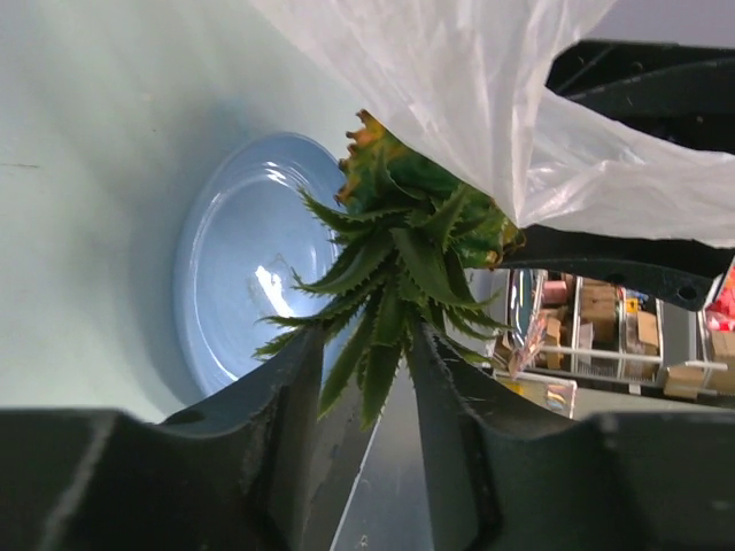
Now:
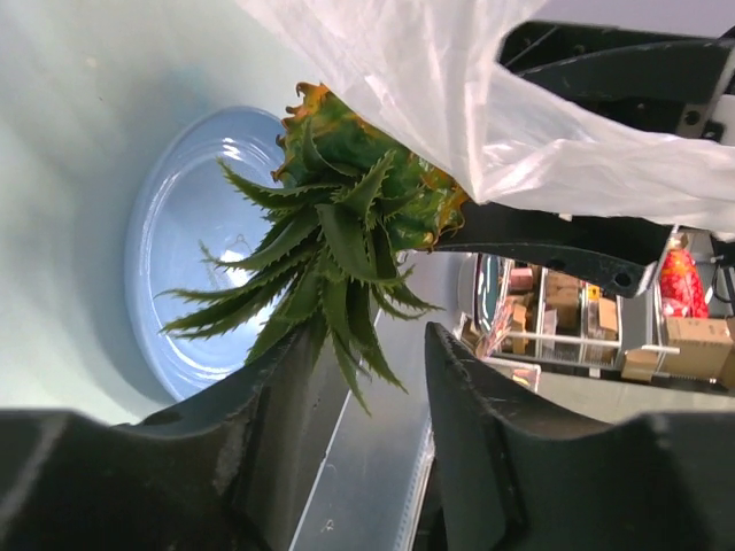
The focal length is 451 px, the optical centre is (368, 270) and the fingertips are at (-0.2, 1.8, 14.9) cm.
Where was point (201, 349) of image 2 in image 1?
[242, 364]
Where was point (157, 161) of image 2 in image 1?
[206, 183]
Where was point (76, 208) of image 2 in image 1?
[131, 228]
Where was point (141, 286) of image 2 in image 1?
[189, 304]
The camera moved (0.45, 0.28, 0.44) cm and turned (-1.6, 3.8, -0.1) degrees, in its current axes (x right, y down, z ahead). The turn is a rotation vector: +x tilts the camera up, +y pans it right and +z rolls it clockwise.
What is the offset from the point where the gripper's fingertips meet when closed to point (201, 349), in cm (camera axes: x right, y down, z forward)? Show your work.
In image 1: (242, 364)
Lens distortion: small
With the camera's turn undone = (242, 364) rotated by (1.6, -3.8, 0.1) degrees = (210, 353)
Disparity in x = 210 − 201 = 9 px, too small to triangulate
Depth ≈ 27.3 cm
Right of the camera = (x − centre x) × depth ÷ focal length = (201 − 368) × 27.3 ÷ 451 = -10.1 cm
Down from the camera = (y − centre y) × depth ÷ focal length = (349 − 270) × 27.3 ÷ 451 = 4.8 cm
From the fingertips = (right, down, depth) − fingertips = (-10.1, 4.8, 27.3) − (-0.2, 1.8, 14.9) = (-9.9, 3.0, 12.4) cm
Would the fingertips close on that exact spot? no
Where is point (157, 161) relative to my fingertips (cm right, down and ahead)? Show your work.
In image 1: (206, 183)
Lens distortion: small
With the camera's turn undone = (206, 183) rotated by (1.6, -3.8, 0.1) degrees = (170, 167)
Disparity in x = 170 − 157 = 13 px
Pixels from centre = 170 − 368 = -198 px
Depth = (focal length × move right − pixels from centre × move ahead) ÷ disparity = (451 × 0.45 − (-198) × 0.44) ÷ 13 = (202.95 − (-87.12)) ÷ 13 = 290.07 ÷ 13 = 22.3 cm
Right of the camera = (x − centre x) × depth ÷ focal length = (157 − 368) × 22.3 ÷ 451 = -10.4 cm
Down from the camera = (y − centre y) × depth ÷ focal length = (161 − 270) × 22.3 ÷ 451 = -5.4 cm
From the fingertips = (right, down, depth) − fingertips = (-10.4, -5.4, 22.3) − (-0.2, 1.8, 14.9) = (-10.2, -7.2, 7.4) cm
Would the fingertips close on that exact spot? no
